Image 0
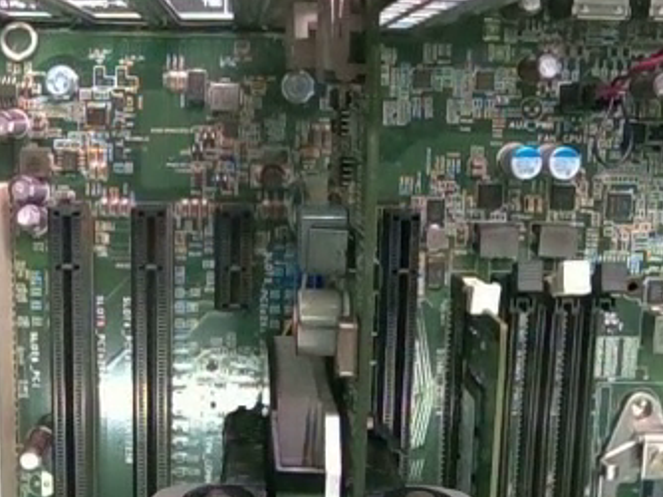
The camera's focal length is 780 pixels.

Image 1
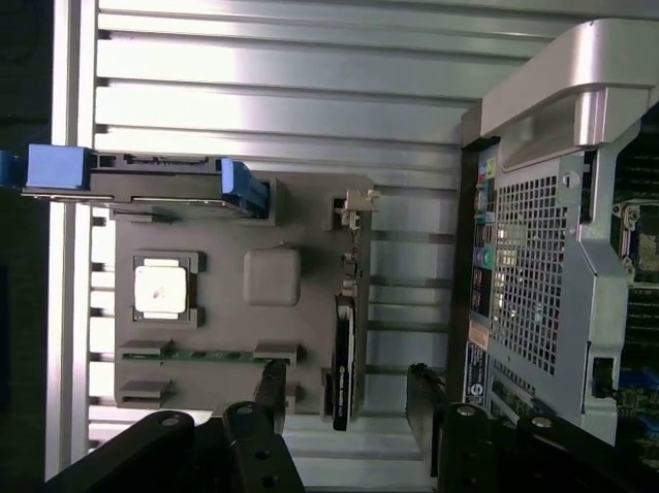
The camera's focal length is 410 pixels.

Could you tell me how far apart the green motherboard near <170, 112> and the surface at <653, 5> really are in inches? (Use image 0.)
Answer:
5 inches
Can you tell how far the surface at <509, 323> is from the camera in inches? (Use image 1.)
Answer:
11 inches
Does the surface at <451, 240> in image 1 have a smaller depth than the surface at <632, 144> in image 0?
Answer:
no
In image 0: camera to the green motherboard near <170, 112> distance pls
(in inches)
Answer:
8 inches
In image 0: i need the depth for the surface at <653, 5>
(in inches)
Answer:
7 inches
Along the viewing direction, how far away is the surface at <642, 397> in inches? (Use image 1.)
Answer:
14 inches
